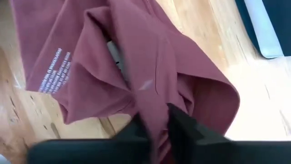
What's the distance between point x=262, y=130 and point x=42, y=28?
A. 24.9 centimetres
B. 14.6 centimetres
A
Give the 3D distance separating the maroon garment @ x=114, y=68 and point x=74, y=31.
A. 5.4 centimetres
B. 3.8 centimetres
B
Compared with the maroon garment @ x=114, y=68, is point x=223, y=55 closer to the camera?
A. Yes
B. No
B
What's the distance between point x=247, y=9 and point x=223, y=55?
A. 8.6 centimetres
B. 5.9 centimetres
B
Judging from the image, how far is point x=277, y=88 from point x=173, y=52?
A. 27.3 centimetres
B. 17.2 centimetres
C. 6.8 centimetres
D. 10.9 centimetres
B
Work out how far point x=277, y=88 is from the camera's viewpoint.
A. 4.6 centimetres
B. 19.1 centimetres
C. 2.3 centimetres
D. 9.4 centimetres
B
what depth is point x=74, y=31 at
A. 5.8 centimetres
B. 16.2 centimetres
C. 9.7 centimetres
D. 27.2 centimetres
C
